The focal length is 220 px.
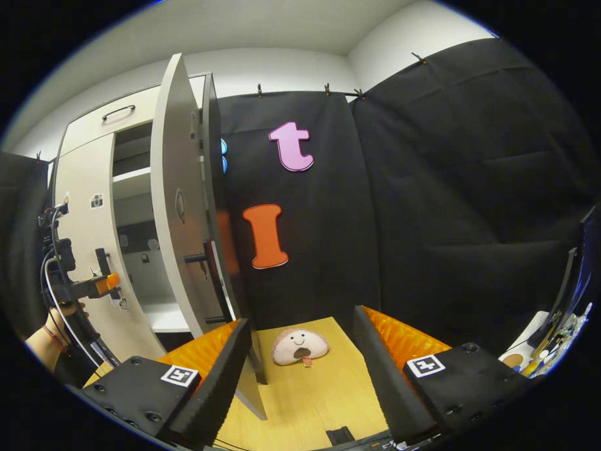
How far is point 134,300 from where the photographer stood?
39.1 cm

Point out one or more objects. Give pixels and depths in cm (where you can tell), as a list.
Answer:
- small pale plush toy (299,346): 64.0 cm
- closed door (86,250)
- wooden floor (307,395)

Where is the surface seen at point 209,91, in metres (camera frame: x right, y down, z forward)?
(-0.230, -0.391, 0.402)

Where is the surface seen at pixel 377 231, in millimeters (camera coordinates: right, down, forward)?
(399, 36, 1045)

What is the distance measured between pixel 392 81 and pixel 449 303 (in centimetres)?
118.7

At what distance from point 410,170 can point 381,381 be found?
0.947 meters

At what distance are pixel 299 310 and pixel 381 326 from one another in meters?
0.967

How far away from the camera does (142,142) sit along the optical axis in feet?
1.519

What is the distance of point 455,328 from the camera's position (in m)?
0.642

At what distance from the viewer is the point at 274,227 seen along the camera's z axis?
3.069 feet

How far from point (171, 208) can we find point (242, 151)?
780 millimetres

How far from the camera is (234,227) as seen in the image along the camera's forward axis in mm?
895

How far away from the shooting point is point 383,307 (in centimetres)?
103.9

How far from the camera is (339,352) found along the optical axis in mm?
681

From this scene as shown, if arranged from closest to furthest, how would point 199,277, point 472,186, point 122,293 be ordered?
point 199,277 → point 122,293 → point 472,186

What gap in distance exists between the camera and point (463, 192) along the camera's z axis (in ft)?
1.997

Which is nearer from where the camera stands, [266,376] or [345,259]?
[266,376]

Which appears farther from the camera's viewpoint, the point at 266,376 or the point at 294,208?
the point at 294,208
